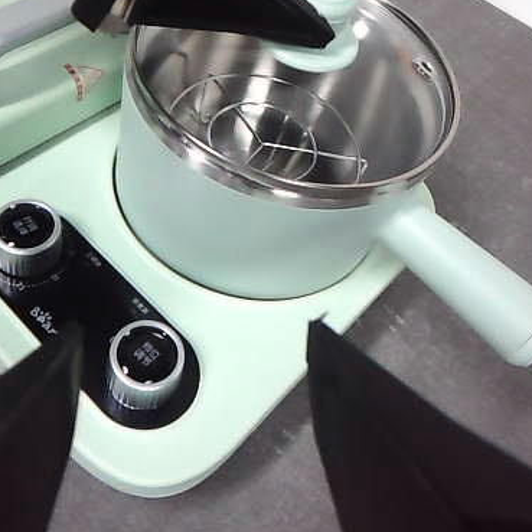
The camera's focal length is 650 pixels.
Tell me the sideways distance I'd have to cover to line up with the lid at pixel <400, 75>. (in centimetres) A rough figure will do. right 10 centimetres
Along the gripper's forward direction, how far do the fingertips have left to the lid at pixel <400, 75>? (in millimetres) 224 millimetres
